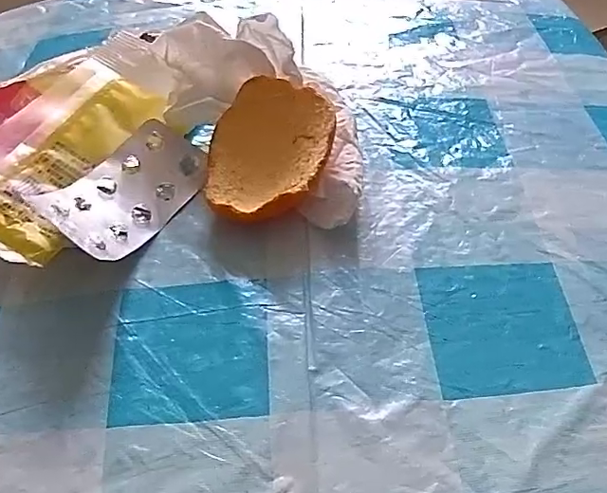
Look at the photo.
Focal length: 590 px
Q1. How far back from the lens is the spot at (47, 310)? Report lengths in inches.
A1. 8.3 in from the camera.

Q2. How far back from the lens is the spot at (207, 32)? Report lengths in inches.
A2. 10.0 in from the camera.

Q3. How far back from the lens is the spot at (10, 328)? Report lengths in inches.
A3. 8.1 in from the camera.

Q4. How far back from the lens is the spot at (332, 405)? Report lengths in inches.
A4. 7.0 in from the camera.

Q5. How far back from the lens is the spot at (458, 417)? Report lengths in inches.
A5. 6.7 in from the camera.

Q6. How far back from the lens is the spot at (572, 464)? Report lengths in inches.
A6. 6.1 in from the camera.

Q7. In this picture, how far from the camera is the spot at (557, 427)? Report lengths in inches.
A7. I'd estimate 6.5 in.

